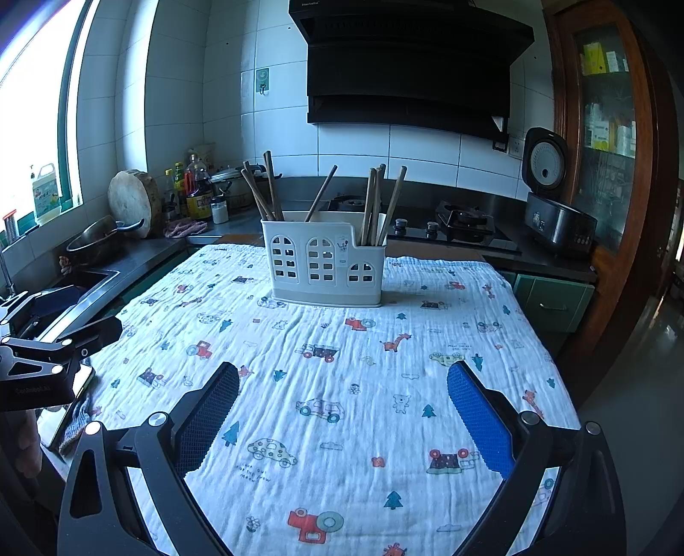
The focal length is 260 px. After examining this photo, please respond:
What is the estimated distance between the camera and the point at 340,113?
0.948 m

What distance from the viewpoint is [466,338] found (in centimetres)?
36.0

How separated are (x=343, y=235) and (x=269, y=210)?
116 mm

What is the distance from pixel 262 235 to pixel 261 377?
0.542m

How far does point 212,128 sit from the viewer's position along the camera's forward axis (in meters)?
1.081

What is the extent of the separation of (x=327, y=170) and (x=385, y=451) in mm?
1181

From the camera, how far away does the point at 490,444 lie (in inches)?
2.46

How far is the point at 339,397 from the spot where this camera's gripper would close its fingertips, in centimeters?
17.1

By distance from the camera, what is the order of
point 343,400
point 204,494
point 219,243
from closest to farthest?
point 204,494 < point 343,400 < point 219,243

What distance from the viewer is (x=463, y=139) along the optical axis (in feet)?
3.136

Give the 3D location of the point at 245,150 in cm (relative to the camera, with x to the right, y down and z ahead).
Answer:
(-48.7, -71.5, 113.8)

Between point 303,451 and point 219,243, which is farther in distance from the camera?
point 219,243

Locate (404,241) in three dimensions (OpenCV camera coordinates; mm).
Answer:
(192, -153, 777)

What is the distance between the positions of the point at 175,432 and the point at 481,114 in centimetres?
130.1

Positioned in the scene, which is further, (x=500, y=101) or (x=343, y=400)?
(x=500, y=101)

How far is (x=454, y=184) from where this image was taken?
1.080m

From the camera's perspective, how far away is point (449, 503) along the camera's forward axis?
16.3 cm

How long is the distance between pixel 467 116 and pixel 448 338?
3.385 feet

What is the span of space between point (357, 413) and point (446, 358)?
0.480 feet

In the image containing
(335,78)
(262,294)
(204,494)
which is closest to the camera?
(204,494)

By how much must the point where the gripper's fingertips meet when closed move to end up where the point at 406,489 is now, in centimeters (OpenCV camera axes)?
(5.8, 14.2, 5.2)

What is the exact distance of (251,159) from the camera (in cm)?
116.2

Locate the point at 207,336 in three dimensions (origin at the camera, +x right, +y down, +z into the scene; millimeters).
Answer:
(-202, 69, 359)

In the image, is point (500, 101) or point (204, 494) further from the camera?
point (500, 101)

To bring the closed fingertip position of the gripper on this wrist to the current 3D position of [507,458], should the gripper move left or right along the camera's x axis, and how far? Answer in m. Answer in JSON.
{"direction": "right", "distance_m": 0.045}

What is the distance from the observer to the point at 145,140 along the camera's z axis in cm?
73.7

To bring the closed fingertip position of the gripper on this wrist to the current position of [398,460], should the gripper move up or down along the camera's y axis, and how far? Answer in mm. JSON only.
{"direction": "down", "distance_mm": 125}
